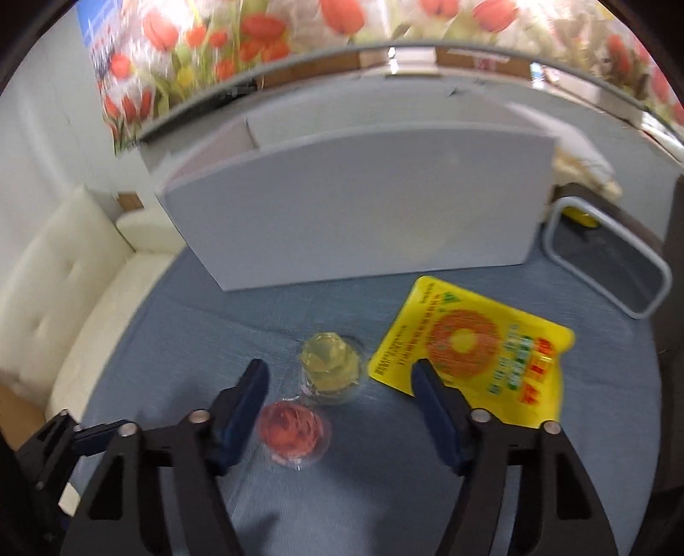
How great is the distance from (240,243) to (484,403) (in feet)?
0.66

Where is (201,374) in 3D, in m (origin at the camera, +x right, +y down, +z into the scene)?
(-0.113, 0.065, 0.190)

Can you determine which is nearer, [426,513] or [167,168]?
[426,513]

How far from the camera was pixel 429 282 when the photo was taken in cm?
19.3

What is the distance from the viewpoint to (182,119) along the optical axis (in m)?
0.44

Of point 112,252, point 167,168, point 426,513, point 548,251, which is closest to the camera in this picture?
point 426,513

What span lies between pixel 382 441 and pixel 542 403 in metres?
0.10

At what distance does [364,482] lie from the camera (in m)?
0.12

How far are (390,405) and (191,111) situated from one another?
0.65 m

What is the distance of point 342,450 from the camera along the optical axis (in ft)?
0.45

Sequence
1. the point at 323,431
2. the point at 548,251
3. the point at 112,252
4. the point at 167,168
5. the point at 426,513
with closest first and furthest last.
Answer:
1. the point at 426,513
2. the point at 323,431
3. the point at 548,251
4. the point at 167,168
5. the point at 112,252

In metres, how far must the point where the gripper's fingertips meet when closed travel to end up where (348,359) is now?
0.02

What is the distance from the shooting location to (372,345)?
17.8 centimetres

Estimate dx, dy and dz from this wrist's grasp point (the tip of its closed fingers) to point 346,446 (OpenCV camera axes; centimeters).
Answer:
(0.4, 5.4, 1.0)

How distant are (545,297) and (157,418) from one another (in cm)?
34.2

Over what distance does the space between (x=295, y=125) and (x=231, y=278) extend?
8.52 inches

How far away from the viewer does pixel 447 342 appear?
0.15 meters

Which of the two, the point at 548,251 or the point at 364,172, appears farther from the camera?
the point at 548,251

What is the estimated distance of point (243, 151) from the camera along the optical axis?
0.28 metres

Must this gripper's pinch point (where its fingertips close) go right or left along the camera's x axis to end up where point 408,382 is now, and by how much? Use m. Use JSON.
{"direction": "right", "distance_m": 0.043}

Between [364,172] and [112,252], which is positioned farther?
[112,252]

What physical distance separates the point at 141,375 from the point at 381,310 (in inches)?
9.41

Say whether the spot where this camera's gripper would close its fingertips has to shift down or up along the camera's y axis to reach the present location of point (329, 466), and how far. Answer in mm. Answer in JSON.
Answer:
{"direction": "down", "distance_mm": 65}

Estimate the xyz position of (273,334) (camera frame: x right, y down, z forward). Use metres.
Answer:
(-0.050, 0.031, 0.201)

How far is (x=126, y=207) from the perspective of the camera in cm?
89.9

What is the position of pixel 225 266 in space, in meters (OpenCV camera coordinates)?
(-0.096, -0.025, 0.212)

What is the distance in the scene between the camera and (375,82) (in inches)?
12.20
